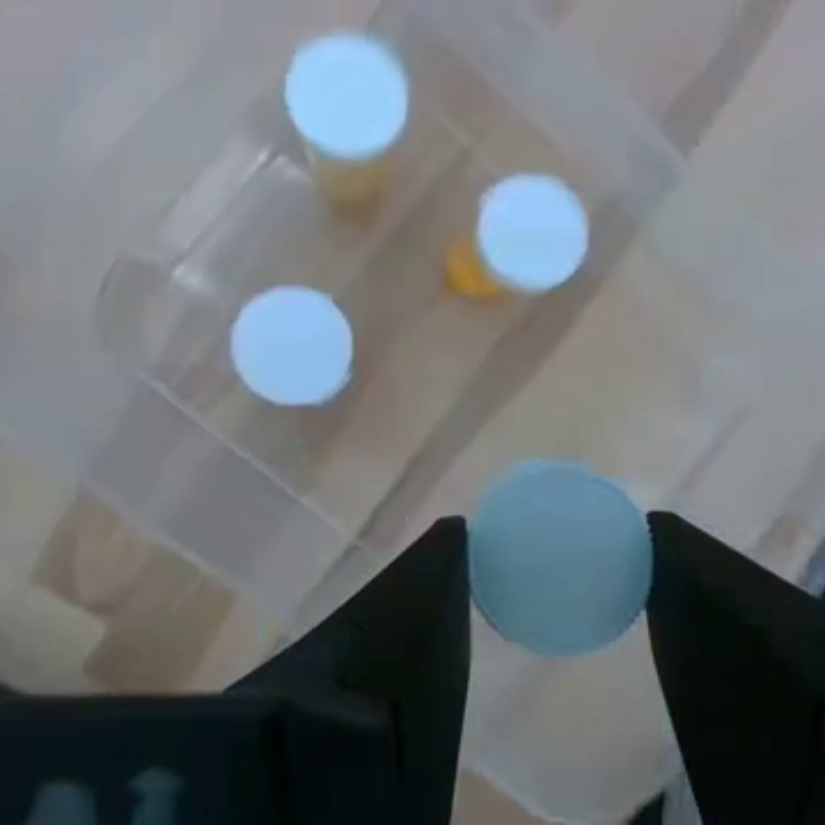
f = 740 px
depth from camera for the round white cap at (292, 331)
Approximately 16.5 centimeters
What's the actual width across the round white cap at (292, 331)?
Approximately 2.6 centimeters
